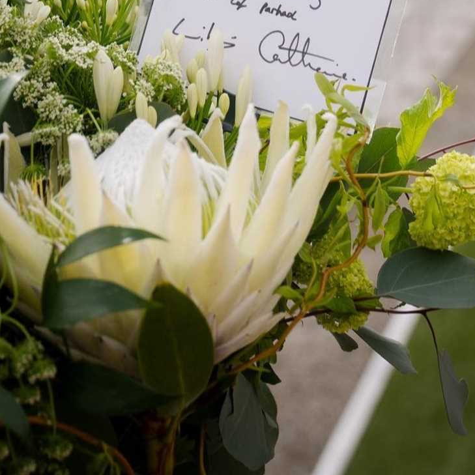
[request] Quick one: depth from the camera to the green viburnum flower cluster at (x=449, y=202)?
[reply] about 0.694 m
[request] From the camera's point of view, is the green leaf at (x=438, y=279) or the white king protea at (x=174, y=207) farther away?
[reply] the green leaf
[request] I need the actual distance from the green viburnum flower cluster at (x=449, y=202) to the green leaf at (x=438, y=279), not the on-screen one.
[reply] about 0.043 m
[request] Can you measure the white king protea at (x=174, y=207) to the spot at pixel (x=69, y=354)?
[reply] about 0.087 m
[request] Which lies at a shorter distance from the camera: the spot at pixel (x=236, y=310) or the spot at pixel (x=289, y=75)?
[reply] the spot at pixel (x=236, y=310)
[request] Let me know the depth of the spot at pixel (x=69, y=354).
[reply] about 0.629 m
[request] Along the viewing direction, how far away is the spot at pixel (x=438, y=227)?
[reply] about 0.699 m
